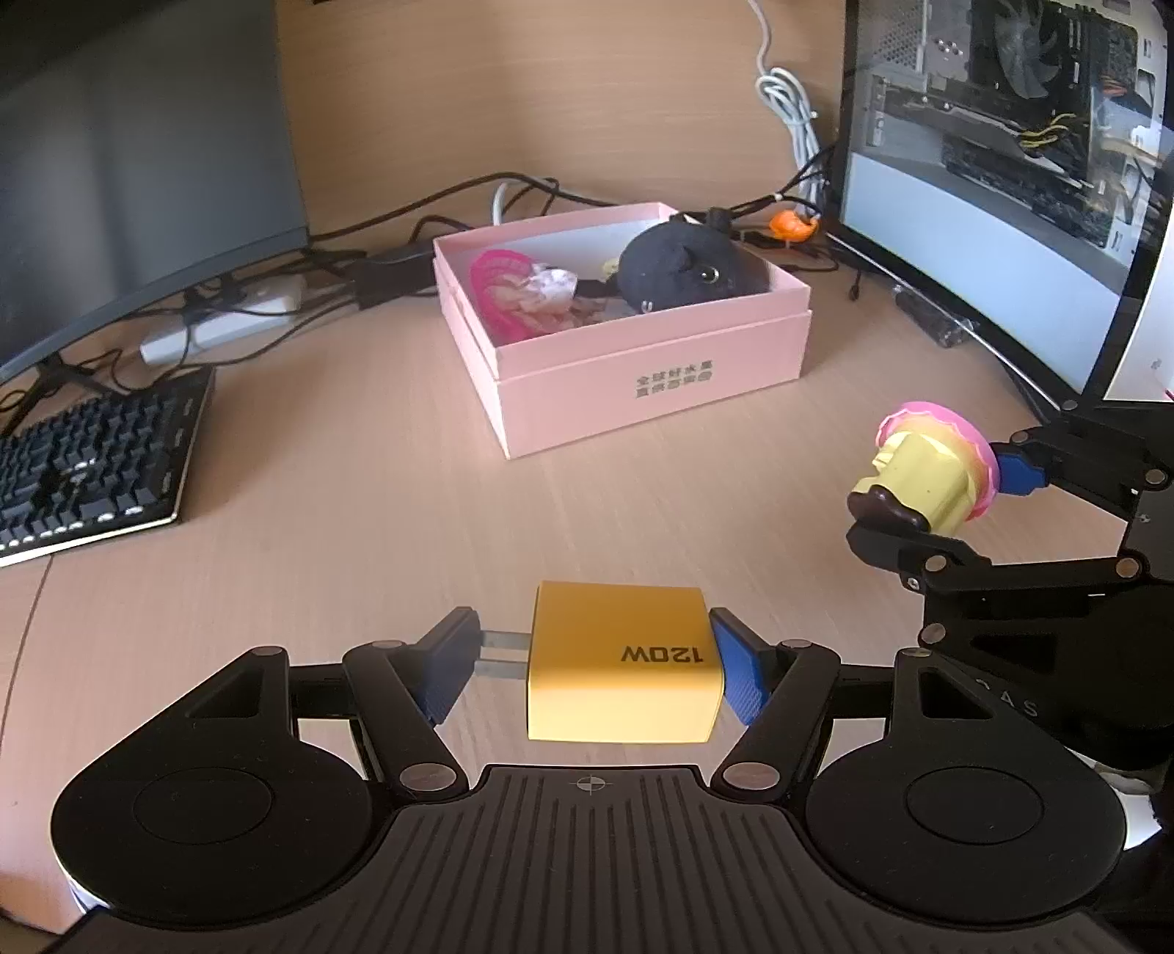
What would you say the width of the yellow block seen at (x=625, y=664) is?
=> 46 millimetres.
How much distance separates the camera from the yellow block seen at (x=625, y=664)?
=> 123 millimetres.
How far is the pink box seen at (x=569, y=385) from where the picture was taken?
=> 278 millimetres.
